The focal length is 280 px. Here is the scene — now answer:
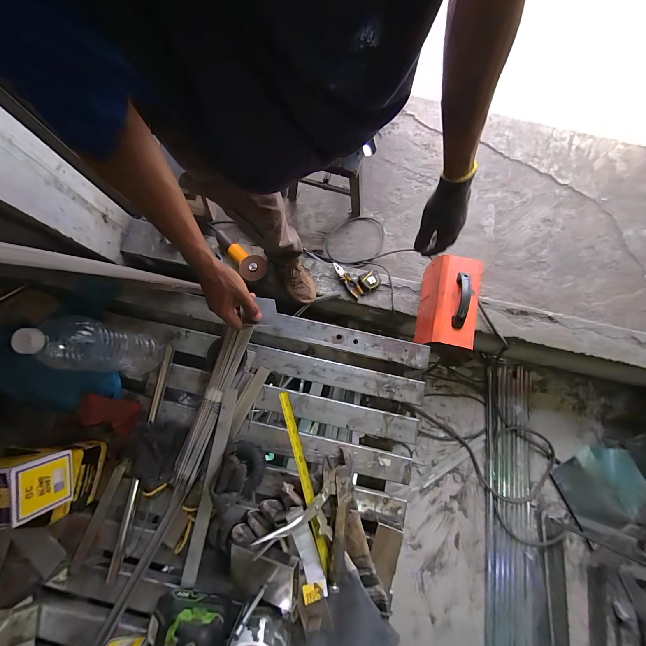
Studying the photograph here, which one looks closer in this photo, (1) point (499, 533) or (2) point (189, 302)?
(2) point (189, 302)

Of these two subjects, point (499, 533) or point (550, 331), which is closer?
point (550, 331)

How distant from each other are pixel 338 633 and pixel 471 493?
113.9 cm

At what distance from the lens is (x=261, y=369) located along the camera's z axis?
0.586 metres

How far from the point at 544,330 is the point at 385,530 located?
1.066 meters

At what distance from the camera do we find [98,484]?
0.539 metres

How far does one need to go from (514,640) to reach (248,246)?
6.689 feet

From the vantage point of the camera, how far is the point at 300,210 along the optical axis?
1.345 meters

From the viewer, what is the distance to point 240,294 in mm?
482

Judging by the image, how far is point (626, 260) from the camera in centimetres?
128.2

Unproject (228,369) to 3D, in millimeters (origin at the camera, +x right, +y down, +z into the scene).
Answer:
(-187, 92, 560)

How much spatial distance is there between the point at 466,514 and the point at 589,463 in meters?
0.685

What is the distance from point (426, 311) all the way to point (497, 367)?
0.707 m

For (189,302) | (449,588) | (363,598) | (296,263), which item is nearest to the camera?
(363,598)

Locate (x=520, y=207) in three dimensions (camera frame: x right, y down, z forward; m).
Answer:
(0.947, -0.555, 1.356)

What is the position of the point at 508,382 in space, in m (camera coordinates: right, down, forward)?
(0.934, 0.297, 1.423)

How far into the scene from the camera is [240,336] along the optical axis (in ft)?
1.875

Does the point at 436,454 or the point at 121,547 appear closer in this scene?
the point at 121,547

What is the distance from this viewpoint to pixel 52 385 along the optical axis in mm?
556

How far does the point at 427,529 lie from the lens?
4.340 feet

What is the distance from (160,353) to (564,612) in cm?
196.2

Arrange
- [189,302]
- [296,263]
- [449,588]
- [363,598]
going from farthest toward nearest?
[449,588] > [296,263] > [189,302] > [363,598]

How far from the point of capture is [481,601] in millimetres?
1248
